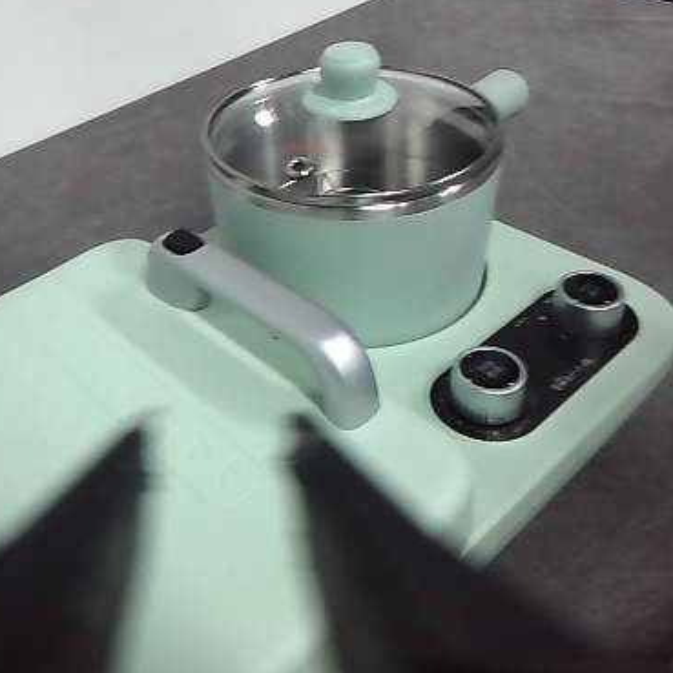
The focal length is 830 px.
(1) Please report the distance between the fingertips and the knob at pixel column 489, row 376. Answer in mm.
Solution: The fingertips are 283 mm from the knob at pixel column 489, row 376.
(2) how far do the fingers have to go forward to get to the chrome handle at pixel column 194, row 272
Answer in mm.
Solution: 253 mm from the fingertips.
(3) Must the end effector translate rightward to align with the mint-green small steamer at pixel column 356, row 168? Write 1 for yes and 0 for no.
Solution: 1
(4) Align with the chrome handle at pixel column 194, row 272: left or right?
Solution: Should be left.
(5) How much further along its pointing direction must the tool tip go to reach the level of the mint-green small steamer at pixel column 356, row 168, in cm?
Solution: Roughly 31.3 cm.
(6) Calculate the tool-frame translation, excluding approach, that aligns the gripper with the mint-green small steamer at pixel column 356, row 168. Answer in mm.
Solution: In the gripper's own frame, pointing the fingers straight at the mint-green small steamer at pixel column 356, row 168 calls for a shift of 69 mm to the right and 44 mm down.
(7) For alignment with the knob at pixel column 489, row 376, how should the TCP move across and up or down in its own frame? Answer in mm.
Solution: In the gripper frame, pointing the fingers straight at the knob at pixel column 489, row 376 calls for a shift of 121 mm to the right and 119 mm down.
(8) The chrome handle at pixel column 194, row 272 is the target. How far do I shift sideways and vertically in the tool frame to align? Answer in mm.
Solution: In gripper coordinates, pointing the fingers straight at the chrome handle at pixel column 194, row 272 calls for a shift of 14 mm to the left and 78 mm down.
